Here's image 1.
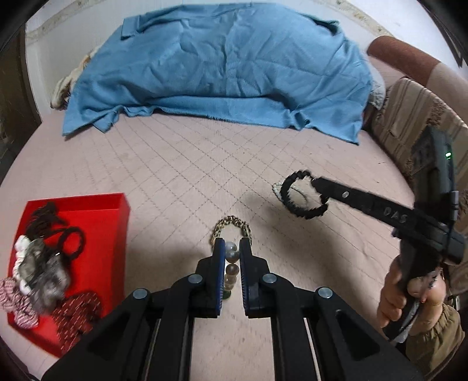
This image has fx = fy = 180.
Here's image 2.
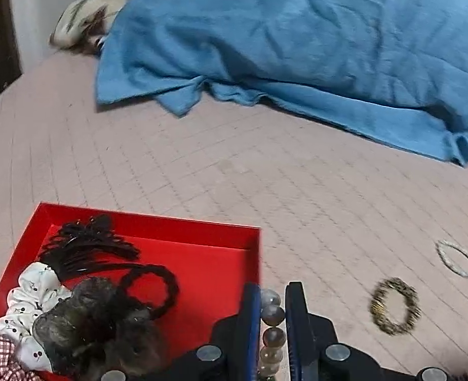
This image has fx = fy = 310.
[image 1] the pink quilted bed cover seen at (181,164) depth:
309 millimeters
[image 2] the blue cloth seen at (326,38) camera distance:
458 millimeters
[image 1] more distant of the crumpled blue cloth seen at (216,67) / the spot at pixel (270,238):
The crumpled blue cloth seen at (216,67)
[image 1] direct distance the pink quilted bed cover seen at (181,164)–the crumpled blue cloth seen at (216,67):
278 millimeters
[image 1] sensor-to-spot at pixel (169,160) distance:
312 millimeters
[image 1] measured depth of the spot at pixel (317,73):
380 millimeters
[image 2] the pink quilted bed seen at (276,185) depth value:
386 millimeters
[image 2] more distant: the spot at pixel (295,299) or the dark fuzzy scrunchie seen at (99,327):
The dark fuzzy scrunchie seen at (99,327)
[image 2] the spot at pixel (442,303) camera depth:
271 millimeters
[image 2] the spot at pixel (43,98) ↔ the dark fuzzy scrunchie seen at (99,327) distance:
508 millimeters
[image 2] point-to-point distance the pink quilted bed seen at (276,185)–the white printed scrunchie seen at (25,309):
312 millimeters
